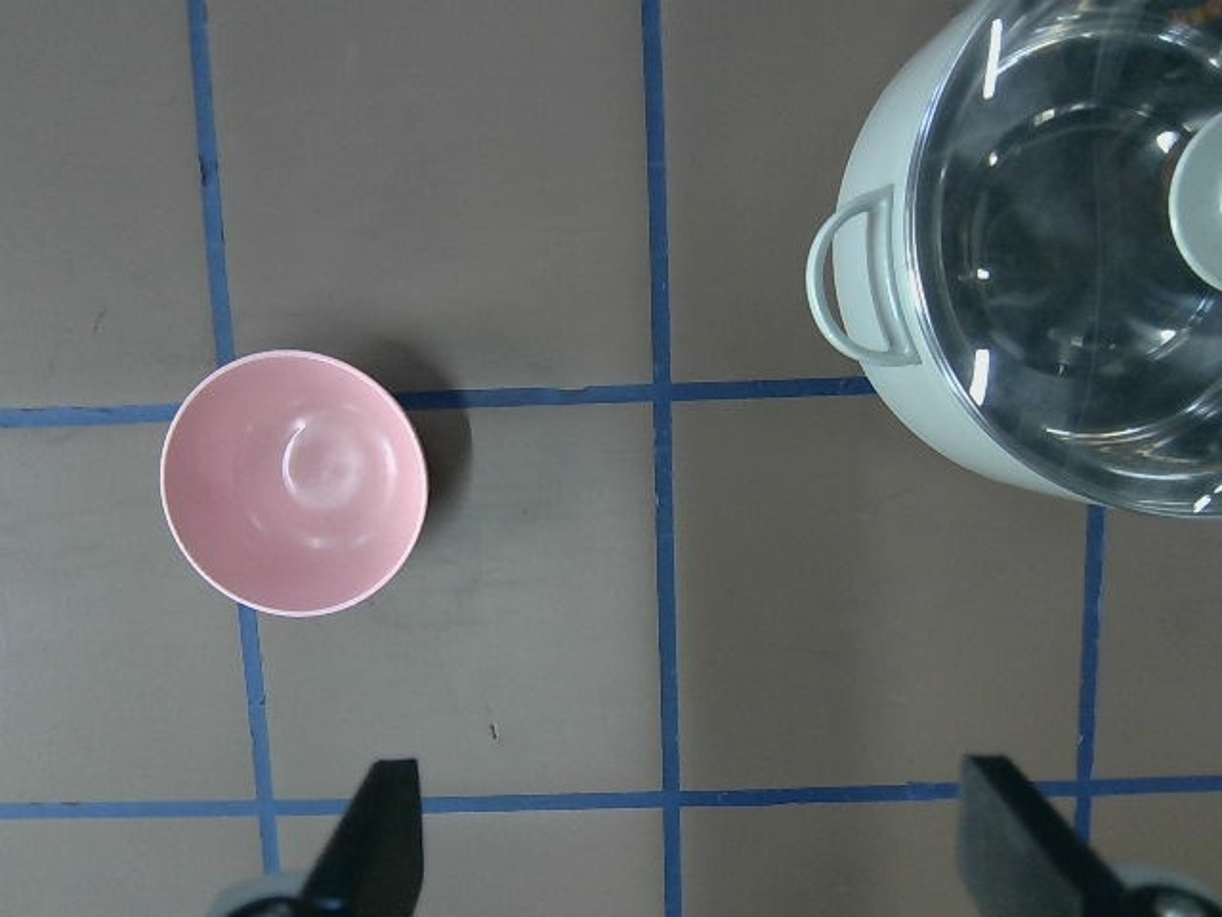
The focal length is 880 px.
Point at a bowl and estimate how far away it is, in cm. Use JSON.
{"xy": [294, 478], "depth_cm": 48.9}
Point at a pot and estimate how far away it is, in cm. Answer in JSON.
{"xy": [1024, 228], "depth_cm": 40.3}
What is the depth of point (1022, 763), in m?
0.510
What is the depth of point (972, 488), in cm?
49.0
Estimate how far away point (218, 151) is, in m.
0.475
